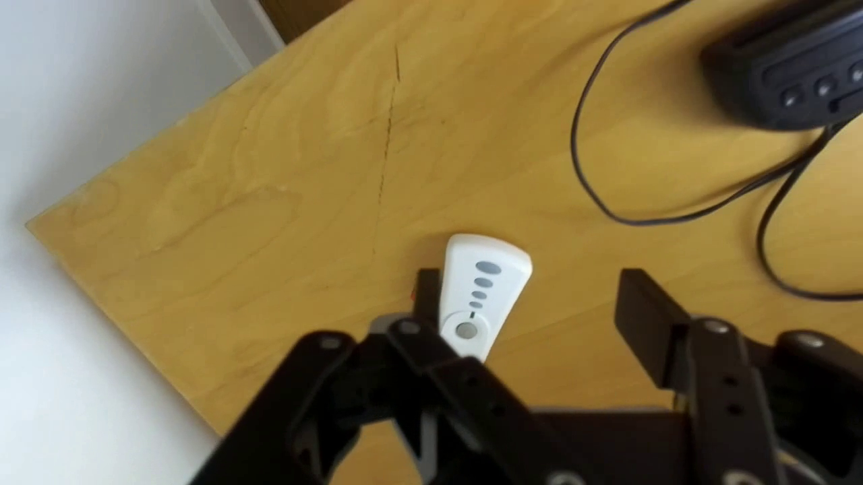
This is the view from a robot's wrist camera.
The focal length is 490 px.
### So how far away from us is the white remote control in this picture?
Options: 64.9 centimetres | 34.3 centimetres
34.3 centimetres

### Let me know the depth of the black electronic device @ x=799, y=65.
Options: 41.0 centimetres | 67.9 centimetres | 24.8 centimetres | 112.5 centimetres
24.8 centimetres

